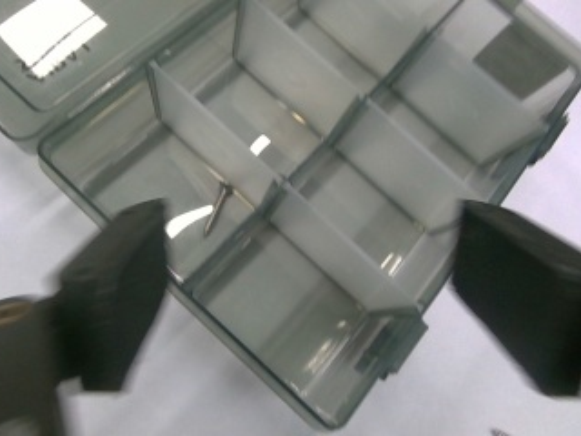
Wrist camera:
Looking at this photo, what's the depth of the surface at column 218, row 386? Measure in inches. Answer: About 6.0in
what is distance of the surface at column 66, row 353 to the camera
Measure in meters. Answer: About 0.062m
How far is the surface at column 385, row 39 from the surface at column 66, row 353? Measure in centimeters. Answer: About 18.3cm
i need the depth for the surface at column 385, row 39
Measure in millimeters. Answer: About 187mm
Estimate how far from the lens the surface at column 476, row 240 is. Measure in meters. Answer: About 0.086m
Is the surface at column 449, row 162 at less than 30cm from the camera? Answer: Yep
